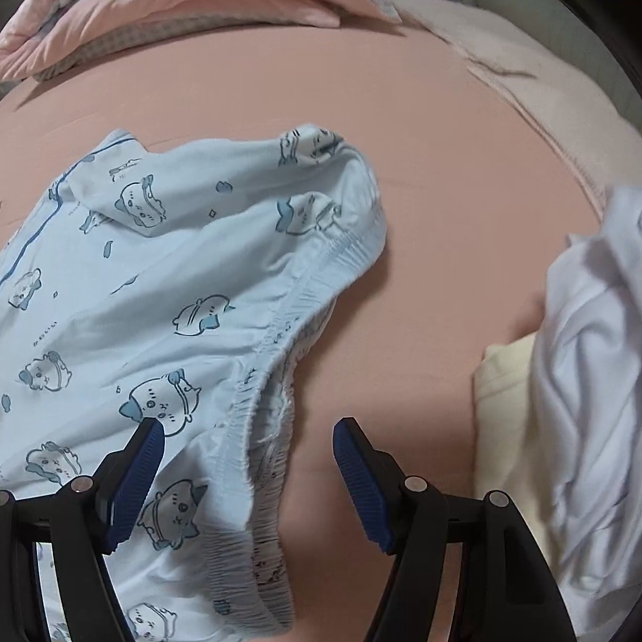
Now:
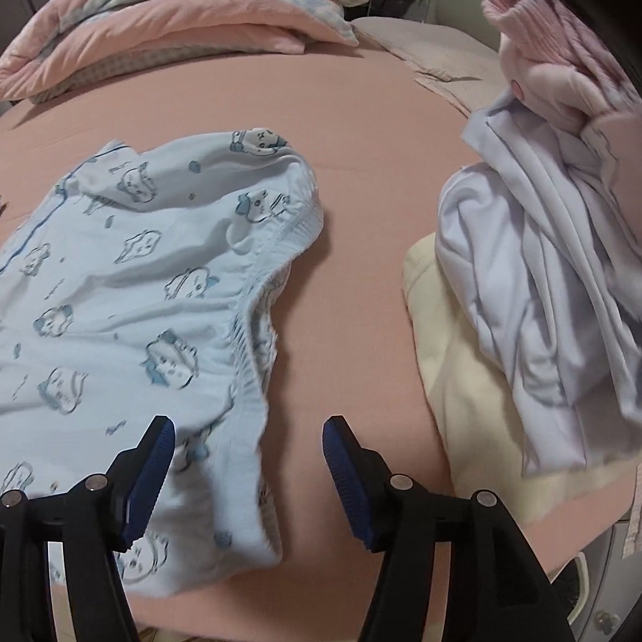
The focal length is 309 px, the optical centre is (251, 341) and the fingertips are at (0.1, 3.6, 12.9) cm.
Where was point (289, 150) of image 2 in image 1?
[346, 146]
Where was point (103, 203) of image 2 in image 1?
[101, 219]
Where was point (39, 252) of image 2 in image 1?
[30, 279]
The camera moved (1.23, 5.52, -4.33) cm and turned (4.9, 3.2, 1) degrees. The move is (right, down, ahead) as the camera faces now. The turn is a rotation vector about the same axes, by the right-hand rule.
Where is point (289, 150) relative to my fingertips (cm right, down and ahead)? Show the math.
Match in image 1: (346, 146)
Lens distortion: too large to triangulate
Estimated depth: about 18.0 cm
Right of the camera: about 2.6 cm
Down from the camera: about -13.0 cm
Offset = (right, down, depth) - fingertips = (2.6, -13.0, 18.0) - (0.1, 3.6, 12.9) = (2.5, -16.6, 5.1) cm
Is that point where the fingertips would close? no
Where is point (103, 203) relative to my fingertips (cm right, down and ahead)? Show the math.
Match in image 1: (101, 219)
Lens distortion: too large to triangulate
Estimated depth: about 24.4 cm
Right of the camera: about -13.9 cm
Down from the camera: about -12.9 cm
Offset = (right, down, depth) - fingertips = (-13.9, -12.9, 24.4) - (0.1, 3.6, 12.9) = (-14.0, -16.5, 11.5) cm
Is that point where the fingertips would close? no
